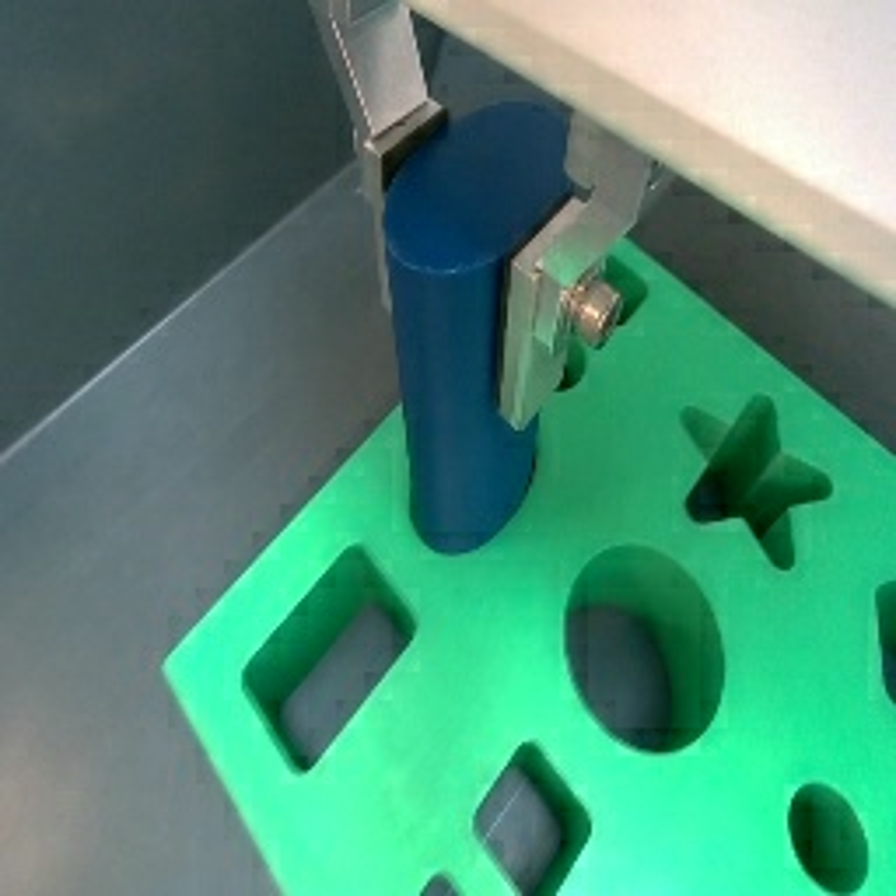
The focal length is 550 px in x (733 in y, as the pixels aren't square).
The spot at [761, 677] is 0.048 m above the work surface.
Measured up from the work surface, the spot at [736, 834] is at 0.049 m.
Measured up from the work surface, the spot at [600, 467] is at 0.048 m.
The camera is 0.233 m above the work surface.
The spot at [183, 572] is 0.000 m above the work surface.
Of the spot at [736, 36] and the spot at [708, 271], the spot at [708, 271] is lower.
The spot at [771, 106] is 0.193 m above the work surface.
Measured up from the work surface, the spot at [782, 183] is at 0.188 m.
